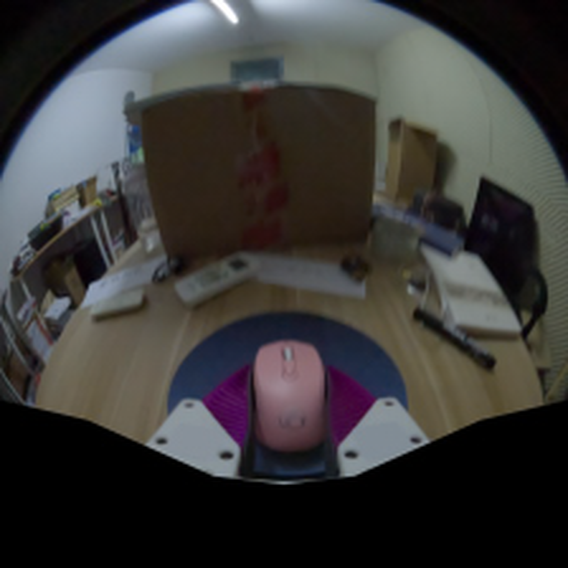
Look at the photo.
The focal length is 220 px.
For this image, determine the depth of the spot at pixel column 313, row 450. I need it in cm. 13.7 centimeters from the camera.
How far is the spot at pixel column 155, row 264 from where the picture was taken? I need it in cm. Approximately 39.8 centimeters.
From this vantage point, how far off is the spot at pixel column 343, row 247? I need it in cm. 41.7 centimeters.
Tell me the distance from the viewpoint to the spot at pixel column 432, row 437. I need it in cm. Approximately 12.5 centimeters.
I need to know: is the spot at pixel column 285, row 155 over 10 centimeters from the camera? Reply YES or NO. YES
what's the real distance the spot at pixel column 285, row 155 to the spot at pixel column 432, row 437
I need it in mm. Approximately 415 millimeters.
